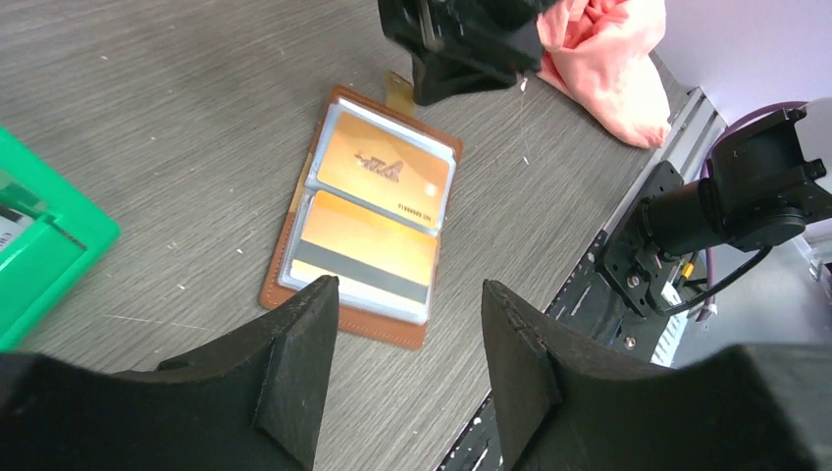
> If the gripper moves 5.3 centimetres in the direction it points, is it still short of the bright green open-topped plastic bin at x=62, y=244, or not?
no
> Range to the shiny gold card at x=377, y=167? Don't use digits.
twenty-eight centimetres
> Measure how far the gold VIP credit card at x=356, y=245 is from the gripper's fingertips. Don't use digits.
eleven centimetres
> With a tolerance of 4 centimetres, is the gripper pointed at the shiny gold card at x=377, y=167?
no
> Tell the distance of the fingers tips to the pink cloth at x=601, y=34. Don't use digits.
thirty-five centimetres
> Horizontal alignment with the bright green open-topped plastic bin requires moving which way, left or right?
left
